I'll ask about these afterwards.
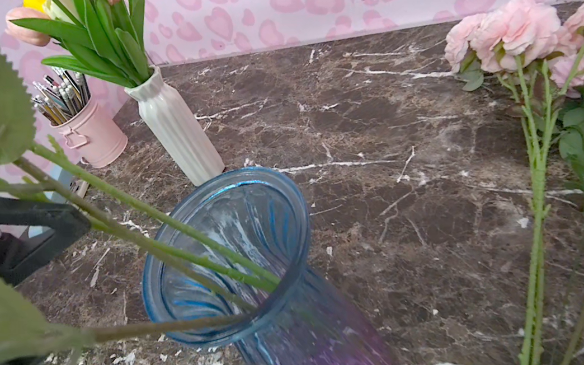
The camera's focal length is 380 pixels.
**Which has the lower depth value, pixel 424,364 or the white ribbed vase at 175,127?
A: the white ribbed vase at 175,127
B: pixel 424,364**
B

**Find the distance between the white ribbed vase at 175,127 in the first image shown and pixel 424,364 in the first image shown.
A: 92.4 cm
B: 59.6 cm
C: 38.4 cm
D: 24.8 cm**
C

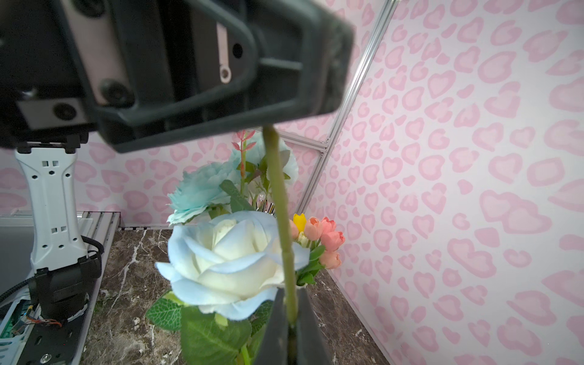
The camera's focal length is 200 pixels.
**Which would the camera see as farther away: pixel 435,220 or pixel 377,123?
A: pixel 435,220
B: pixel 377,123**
B

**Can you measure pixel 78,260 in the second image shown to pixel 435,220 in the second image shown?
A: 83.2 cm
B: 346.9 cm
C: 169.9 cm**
A

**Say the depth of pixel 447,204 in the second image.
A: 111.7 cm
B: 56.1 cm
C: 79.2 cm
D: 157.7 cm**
B

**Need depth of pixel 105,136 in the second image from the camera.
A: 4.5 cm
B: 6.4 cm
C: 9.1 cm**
B

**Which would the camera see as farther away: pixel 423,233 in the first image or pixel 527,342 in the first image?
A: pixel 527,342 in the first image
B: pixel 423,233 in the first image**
B

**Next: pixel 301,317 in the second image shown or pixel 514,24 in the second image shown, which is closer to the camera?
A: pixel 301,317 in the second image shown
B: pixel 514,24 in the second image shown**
A

